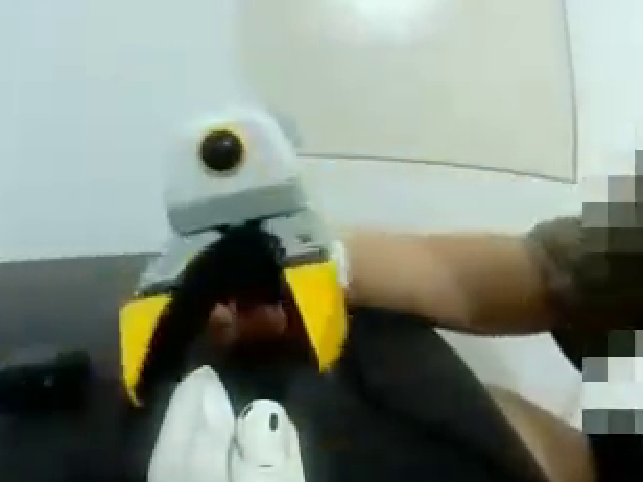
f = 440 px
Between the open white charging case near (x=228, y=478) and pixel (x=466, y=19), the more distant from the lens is pixel (x=466, y=19).
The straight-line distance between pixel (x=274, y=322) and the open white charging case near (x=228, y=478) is 14.5 centimetres.
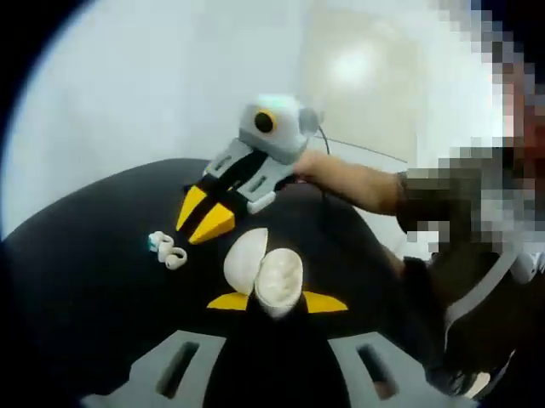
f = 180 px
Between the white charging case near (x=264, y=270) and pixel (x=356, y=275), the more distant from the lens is pixel (x=356, y=275).
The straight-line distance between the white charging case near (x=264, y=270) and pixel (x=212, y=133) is 69.2 centimetres.
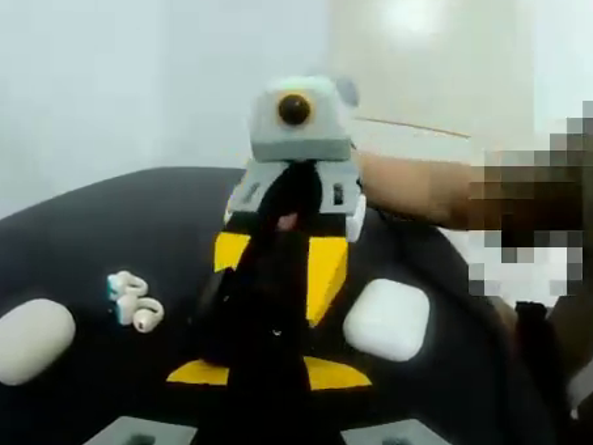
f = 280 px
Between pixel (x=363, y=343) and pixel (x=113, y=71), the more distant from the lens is pixel (x=113, y=71).
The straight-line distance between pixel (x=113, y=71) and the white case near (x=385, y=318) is 73.6 centimetres.
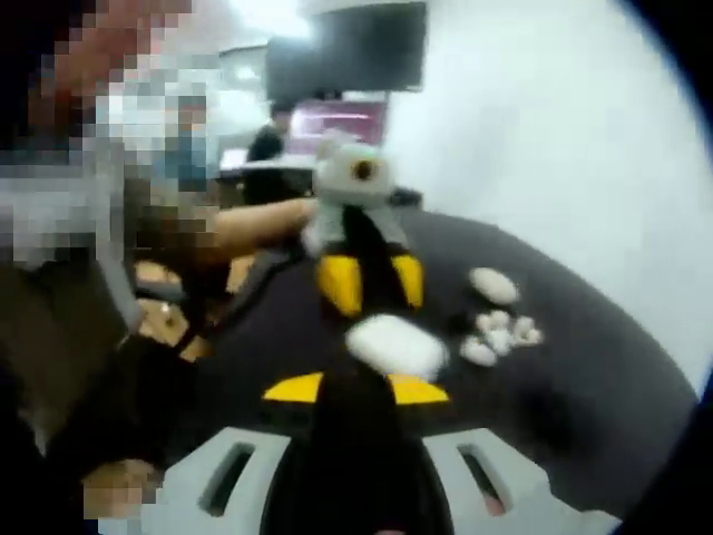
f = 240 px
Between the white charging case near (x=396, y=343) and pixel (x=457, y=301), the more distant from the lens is pixel (x=457, y=301).
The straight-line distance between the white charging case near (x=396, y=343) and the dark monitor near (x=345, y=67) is 82.1 centimetres.
